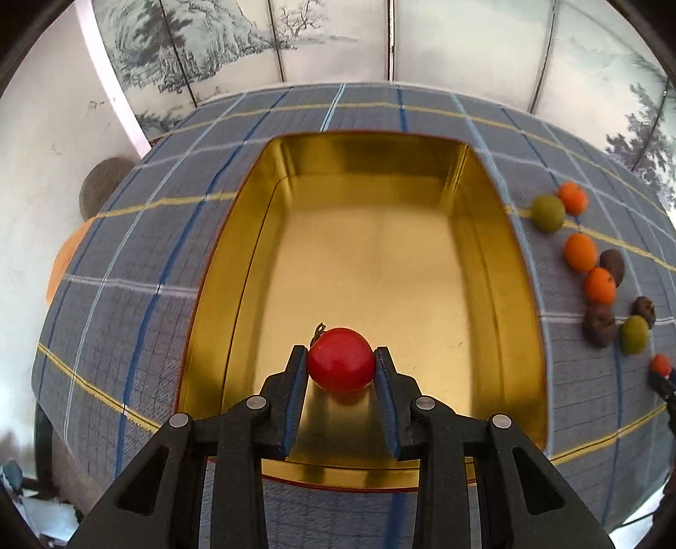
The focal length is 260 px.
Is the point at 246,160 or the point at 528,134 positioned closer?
the point at 246,160

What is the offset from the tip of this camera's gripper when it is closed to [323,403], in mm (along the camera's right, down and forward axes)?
(-9, 33, 9)

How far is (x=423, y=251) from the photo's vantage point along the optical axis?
18.5cm

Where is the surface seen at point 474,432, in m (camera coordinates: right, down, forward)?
(0.043, 0.046, 0.064)

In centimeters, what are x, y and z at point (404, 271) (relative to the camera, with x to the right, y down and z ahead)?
(4.6, -1.0, 17.8)

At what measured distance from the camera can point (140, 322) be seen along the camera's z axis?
17.1 cm

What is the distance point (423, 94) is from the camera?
1.148 ft

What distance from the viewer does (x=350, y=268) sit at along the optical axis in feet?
0.597

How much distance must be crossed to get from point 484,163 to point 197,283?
31.7cm

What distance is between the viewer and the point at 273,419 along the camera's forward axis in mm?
72

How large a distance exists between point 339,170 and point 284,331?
0.503 feet

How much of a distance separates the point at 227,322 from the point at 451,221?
0.187 m

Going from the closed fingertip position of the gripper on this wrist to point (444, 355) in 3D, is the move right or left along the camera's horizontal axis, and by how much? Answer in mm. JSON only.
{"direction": "right", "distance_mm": 66}

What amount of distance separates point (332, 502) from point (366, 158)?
0.846ft

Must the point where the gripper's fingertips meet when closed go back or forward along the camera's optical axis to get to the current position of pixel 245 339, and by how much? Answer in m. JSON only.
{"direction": "forward", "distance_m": 0.029}

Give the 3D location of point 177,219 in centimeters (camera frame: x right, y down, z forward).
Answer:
(-16.8, -6.9, 22.6)

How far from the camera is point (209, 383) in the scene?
12.5cm

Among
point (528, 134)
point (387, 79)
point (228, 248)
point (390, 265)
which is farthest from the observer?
point (387, 79)

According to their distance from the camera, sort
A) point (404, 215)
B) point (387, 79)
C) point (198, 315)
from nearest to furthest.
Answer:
point (198, 315)
point (404, 215)
point (387, 79)

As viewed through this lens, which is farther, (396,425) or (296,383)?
(296,383)

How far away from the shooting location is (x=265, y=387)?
0.087 metres

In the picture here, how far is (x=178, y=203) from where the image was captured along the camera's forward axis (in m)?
0.239

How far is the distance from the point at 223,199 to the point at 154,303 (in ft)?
0.394

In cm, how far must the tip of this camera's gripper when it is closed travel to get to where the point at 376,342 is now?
3.4

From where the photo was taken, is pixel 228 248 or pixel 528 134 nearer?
pixel 228 248

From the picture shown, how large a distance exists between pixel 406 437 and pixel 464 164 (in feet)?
0.696

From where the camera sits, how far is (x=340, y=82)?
39.0 cm
